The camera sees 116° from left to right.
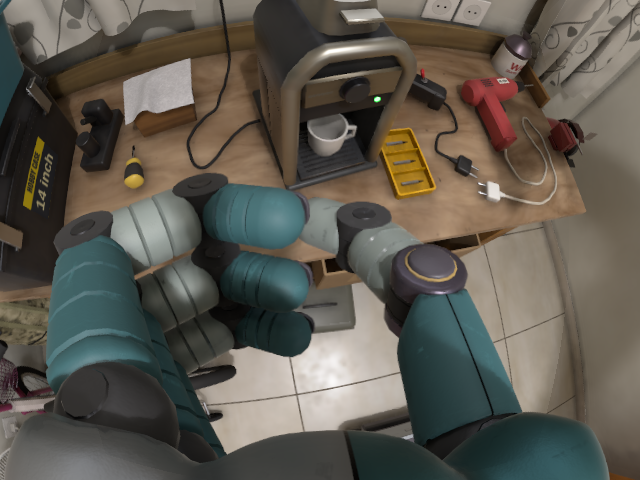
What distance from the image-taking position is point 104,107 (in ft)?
1.489

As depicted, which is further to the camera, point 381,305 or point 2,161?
point 381,305

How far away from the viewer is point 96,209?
472mm

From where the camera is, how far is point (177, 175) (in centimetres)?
50.3

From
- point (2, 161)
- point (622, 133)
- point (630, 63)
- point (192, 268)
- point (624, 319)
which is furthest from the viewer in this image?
point (624, 319)

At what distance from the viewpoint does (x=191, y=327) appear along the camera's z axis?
15.5cm

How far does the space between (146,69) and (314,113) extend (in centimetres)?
50.2

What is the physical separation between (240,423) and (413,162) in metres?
1.104

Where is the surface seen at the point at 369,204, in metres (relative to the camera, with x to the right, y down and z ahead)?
(0.029, -0.021, 0.183)

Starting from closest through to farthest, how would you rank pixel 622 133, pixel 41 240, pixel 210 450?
pixel 210 450 → pixel 41 240 → pixel 622 133

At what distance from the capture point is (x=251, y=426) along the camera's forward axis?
106.2 cm

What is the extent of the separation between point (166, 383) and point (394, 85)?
1.207 ft

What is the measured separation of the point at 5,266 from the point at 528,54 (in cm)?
111.3

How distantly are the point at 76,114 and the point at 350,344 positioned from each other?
45.91 inches

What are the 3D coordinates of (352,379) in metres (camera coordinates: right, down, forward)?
(0.127, 0.543, 1.149)

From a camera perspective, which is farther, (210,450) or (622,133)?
(622,133)

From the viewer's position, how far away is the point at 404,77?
0.328 metres

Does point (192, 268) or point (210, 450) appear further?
point (192, 268)

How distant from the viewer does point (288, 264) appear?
14.5 cm

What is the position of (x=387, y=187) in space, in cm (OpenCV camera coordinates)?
(11.5, -9.0, 52.9)

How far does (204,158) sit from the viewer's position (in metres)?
0.516

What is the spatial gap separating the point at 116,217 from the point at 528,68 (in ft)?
3.086

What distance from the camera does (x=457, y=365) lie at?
0.289 ft
